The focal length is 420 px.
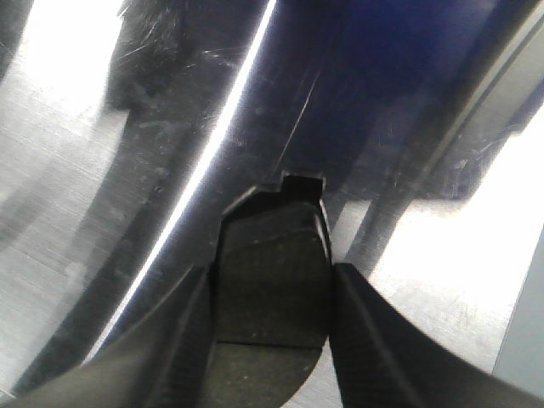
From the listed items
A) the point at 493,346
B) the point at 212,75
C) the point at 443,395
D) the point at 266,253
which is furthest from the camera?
the point at 212,75

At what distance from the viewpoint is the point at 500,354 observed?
0.303 m

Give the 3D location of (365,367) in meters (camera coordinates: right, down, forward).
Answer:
(0.019, 0.036, 0.086)

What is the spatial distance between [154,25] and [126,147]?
0.115 meters

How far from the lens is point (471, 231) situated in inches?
12.84

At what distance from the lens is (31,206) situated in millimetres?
320

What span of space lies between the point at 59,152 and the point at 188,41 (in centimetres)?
14.1

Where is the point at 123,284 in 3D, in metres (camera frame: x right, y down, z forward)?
(-0.109, 0.069, 0.308)

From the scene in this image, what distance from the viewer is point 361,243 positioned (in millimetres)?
318

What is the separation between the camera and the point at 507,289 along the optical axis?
31.5 centimetres

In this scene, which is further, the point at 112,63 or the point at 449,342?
the point at 112,63

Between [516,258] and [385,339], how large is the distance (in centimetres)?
29.2

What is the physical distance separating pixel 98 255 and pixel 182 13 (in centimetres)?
21.9

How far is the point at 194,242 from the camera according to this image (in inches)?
12.46

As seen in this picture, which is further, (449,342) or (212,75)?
(212,75)

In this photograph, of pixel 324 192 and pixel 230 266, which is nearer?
pixel 230 266

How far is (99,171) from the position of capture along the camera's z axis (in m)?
0.329

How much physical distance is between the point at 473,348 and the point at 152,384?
0.302 meters

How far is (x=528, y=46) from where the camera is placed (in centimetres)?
33.7

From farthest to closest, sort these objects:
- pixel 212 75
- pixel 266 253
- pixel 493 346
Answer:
1. pixel 212 75
2. pixel 493 346
3. pixel 266 253

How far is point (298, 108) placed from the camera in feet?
1.132

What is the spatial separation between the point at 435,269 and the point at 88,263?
0.845 feet

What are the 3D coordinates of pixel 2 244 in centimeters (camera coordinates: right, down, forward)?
(-19.9, 4.0, 31.2)
